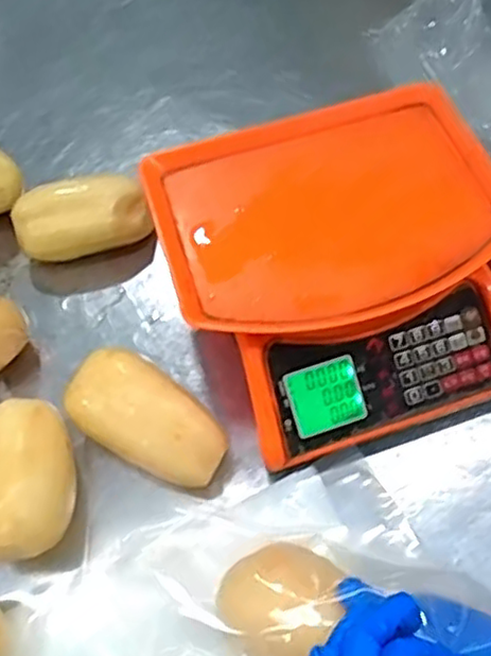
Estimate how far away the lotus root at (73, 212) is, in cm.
69.4
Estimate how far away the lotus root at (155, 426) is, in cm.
57.6
